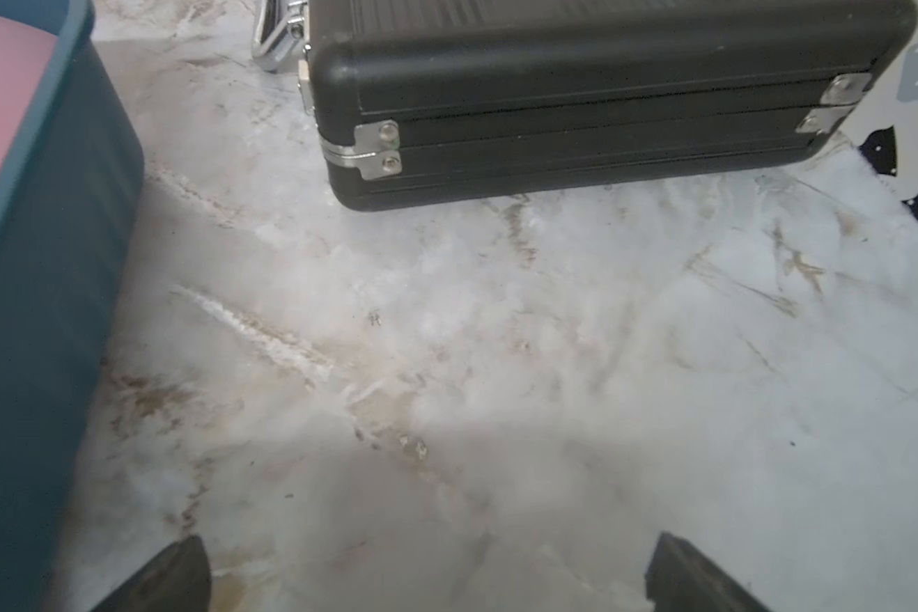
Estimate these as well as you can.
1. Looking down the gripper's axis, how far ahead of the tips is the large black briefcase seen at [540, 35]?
101 mm forward.
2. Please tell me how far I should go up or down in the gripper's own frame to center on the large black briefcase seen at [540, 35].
You'd move 91 mm up.
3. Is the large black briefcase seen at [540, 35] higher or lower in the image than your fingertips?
The large black briefcase seen at [540, 35] is higher in the image.
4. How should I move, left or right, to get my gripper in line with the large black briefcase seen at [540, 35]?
Easy: right.
